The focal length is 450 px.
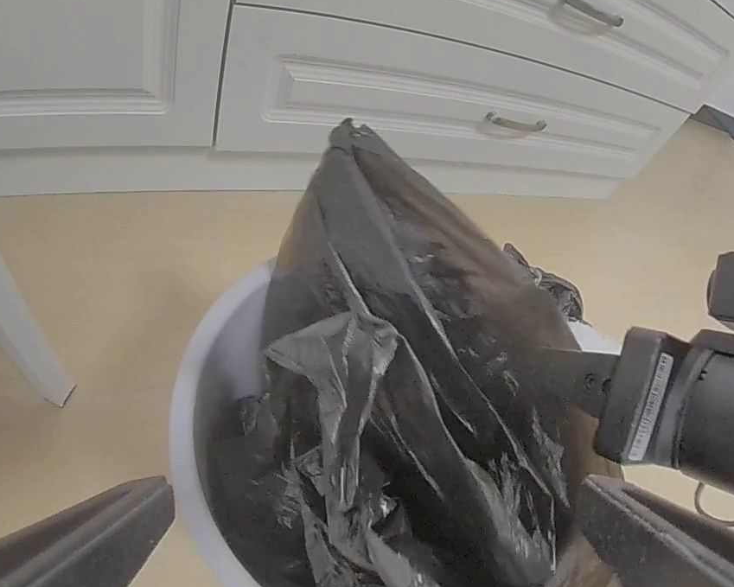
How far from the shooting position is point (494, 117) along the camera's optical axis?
0.565 m

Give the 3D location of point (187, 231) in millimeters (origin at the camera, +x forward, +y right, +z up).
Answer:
(521, -219, 74)

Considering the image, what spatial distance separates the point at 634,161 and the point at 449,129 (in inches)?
17.68

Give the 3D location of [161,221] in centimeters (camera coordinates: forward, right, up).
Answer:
(51.6, -25.3, 8.6)

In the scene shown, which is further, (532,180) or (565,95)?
(532,180)

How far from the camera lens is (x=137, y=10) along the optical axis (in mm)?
327

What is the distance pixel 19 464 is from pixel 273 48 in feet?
1.512

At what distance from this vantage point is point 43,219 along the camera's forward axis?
0.460 m

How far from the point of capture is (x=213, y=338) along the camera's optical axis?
0.210 m

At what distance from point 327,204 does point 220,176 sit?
402 mm

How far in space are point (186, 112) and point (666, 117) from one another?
765mm

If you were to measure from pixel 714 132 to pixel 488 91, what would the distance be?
1.942 m

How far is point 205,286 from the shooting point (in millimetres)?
490

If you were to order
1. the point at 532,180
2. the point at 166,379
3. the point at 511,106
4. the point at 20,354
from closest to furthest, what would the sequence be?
the point at 20,354 → the point at 166,379 → the point at 511,106 → the point at 532,180

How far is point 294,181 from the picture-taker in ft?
1.935

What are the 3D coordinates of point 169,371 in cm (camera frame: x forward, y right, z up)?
(42.7, -19.8, -7.9)

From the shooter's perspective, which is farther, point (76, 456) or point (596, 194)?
point (596, 194)

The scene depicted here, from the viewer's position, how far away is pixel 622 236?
32.94 inches

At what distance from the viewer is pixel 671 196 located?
104.7cm

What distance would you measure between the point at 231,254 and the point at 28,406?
0.276 m

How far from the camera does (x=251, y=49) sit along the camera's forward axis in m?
0.398

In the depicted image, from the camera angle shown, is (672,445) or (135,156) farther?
(135,156)

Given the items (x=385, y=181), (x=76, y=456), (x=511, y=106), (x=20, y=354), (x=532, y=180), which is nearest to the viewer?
(x=385, y=181)
